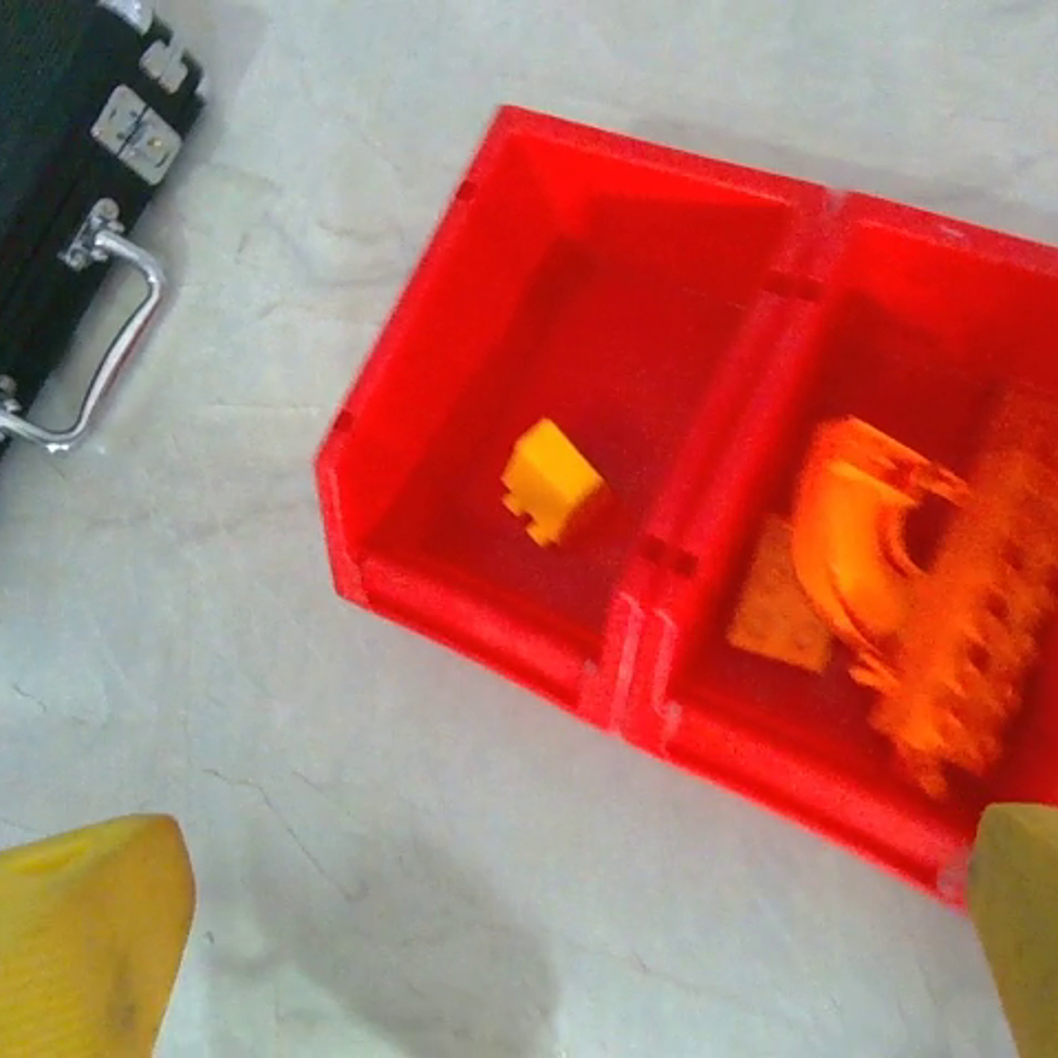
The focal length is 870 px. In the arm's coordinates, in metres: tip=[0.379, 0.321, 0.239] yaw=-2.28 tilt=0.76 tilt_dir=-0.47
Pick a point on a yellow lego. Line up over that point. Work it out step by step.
Yellow lego: at (554, 483)
Where the gripper would land: (719, 802)
Offset right in the picture ≈ -0.048 m
Offset up in the picture ≈ 0.109 m
Picture right, in the arm's axes = (cos(yaw), sin(yaw)) = (cos(-2.28), sin(-2.28)) = (-0.651, -0.759)
Picture up, in the arm's axes = (-sin(yaw), cos(yaw)) = (0.759, -0.651)
Move = offset right * picture right + offset up * picture up = -0.048 * (-0.651, -0.759) + 0.109 * (0.759, -0.651) = (0.114, -0.035) m
Goal = tip + move = (0.379, 0.321) + (0.114, -0.035) = (0.493, 0.286) m
Length of the move = sqrt(0.114^2 + (-0.035)^2) = 0.119 m
Lined up already (within 0.02 m)? 0.119 >= 0.02, so no
